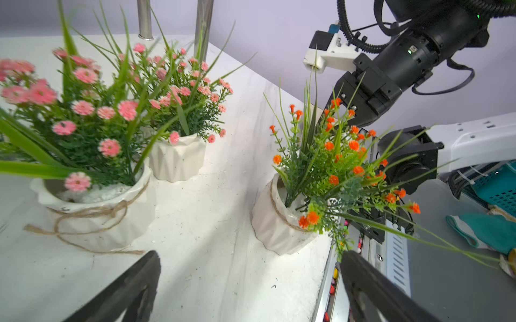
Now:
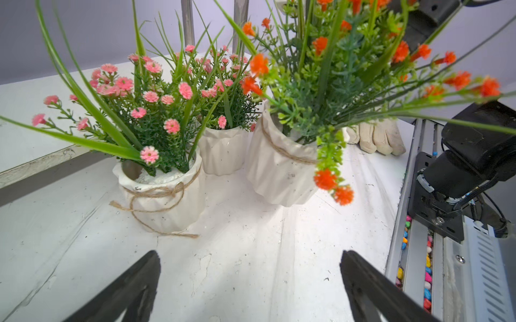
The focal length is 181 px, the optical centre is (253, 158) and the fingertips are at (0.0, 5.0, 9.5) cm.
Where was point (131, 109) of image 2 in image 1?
[53, 121]
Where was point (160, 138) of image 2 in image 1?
[96, 153]
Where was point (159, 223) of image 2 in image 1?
[95, 242]
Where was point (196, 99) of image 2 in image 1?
[145, 107]
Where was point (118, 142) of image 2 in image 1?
[36, 159]
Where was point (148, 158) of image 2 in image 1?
[76, 187]
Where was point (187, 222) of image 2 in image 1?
[131, 238]
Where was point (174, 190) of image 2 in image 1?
[114, 209]
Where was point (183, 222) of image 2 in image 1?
[126, 238]
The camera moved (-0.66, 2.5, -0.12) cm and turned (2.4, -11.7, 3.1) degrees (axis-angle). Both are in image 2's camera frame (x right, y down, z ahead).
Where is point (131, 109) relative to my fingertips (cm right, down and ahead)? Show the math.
In image 1: (53, 121)
Lens distortion: small
Corrected for the turn = (53, 121) rotated by (-2.4, 11.7, -3.1) degrees = (120, 142)
Shift in y = 142 − 109 = 33 px
Pixels from centre = 142 − 158 = -16 px
Depth = (focal length × move down − pixels from centre × move ahead) / shift = (181 × 2.5 − (-16) × (-0.12)) / 33 = (452.5 − 1.92) / 33 = 450.58 / 33 = 13.7 cm
Right of the camera ≈ -9.3 cm
Down from the camera ≈ -3.5 cm
Offset = (right, down, depth) − fingertips = (-9.3, -3.5, 13.7) − (0.0, 5.0, 9.5) = (-9.3, -8.5, 4.2) cm
If I closed now, would that point be between the fingertips? no
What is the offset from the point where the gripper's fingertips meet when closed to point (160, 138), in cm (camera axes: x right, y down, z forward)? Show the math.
In image 1: (96, 153)
Lens distortion: small
Corrected for the turn = (96, 153) rotated by (-2.4, 11.7, -3.1) degrees = (152, 167)
Shift in y = 167 − 138 = 29 px
Pixels from centre = 167 − 158 = 9 px
Depth = (focal length × move down − pixels from centre × move ahead) / shift = (181 × 2.5 − 9 × (-0.12)) / 29 = (452.5 − (-1.08)) / 29 = 453.58 / 29 = 15.6 cm
Right of the camera = (x − centre x) × depth / focal length = (160 − 253) × 15.6 / 181 = -8.0 cm
Down from the camera = (y − centre y) × depth / focal length = (138 − 158) × 15.6 / 181 = -1.7 cm
Offset = (right, down, depth) − fingertips = (-8.0, -1.7, 15.6) − (0.0, 5.0, 9.5) = (-8.0, -6.7, 6.1) cm
If I closed now, would that point be between the fingertips? no
